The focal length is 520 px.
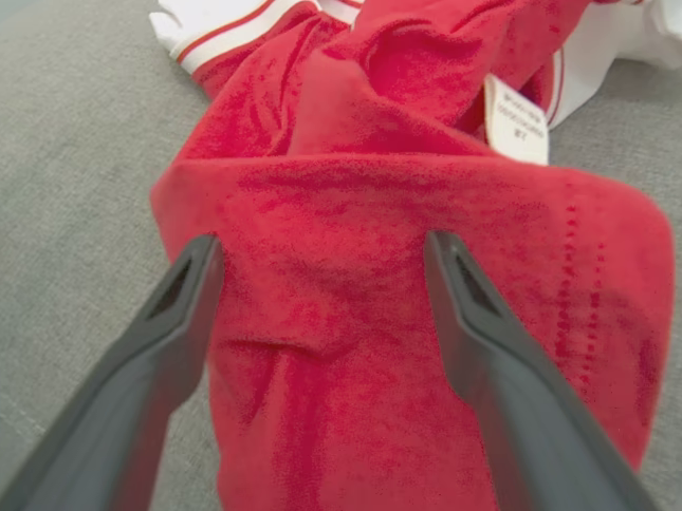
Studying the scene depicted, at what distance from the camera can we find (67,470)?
0.06 meters

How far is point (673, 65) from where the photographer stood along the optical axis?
0.21m

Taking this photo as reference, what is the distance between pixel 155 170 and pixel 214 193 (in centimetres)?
12.4

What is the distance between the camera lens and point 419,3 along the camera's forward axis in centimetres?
15.1

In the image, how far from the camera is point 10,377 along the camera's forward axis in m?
0.20

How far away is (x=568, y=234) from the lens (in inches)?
4.13

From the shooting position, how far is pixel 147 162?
236 millimetres

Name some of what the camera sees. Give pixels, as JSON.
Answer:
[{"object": "red cloth", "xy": [368, 146]}]

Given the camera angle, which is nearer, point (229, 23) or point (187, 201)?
point (187, 201)

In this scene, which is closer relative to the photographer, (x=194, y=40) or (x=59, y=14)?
(x=194, y=40)

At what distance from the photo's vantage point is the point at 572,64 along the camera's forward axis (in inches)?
7.58

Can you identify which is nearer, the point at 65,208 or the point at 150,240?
the point at 150,240

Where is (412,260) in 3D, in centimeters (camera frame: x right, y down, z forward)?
(1.5, 0.1, 11.5)

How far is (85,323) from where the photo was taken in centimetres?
19.7

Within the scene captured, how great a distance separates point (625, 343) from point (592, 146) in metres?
0.11

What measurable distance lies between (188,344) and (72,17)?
0.37 m

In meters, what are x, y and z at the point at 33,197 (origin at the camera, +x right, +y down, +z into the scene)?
(-0.149, -0.027, 0.241)

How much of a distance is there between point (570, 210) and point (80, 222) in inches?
7.91
